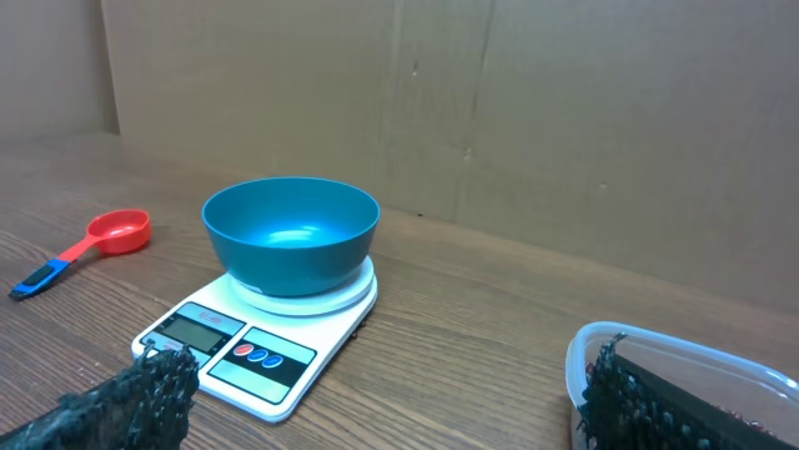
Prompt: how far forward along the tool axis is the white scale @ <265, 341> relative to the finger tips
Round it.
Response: Around 19 centimetres forward.

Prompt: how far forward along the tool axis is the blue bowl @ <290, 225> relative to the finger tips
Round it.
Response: Around 34 centimetres forward.

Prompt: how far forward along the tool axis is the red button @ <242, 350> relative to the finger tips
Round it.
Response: Around 18 centimetres forward.

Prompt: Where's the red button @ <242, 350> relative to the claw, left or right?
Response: The red button @ <242, 350>? left.

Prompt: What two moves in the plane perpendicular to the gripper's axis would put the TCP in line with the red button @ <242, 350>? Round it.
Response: In gripper coordinates, pointing the fingers straight at the red button @ <242, 350> calls for a shift of 13 centimetres to the left and 16 centimetres down.

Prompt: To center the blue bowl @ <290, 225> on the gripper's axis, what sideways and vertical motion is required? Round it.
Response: In the tool frame, pointing the fingers straight at the blue bowl @ <290, 225> calls for a shift of 12 centimetres to the left and 12 centimetres down.

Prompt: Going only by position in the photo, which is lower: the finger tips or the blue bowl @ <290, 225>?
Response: The finger tips are lower in the photo.

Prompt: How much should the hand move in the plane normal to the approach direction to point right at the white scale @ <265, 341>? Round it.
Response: It's 11 centimetres to the left and 16 centimetres down in the gripper's frame.

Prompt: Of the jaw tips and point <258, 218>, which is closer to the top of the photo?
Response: Point <258, 218> is closer to the top edge than the jaw tips.

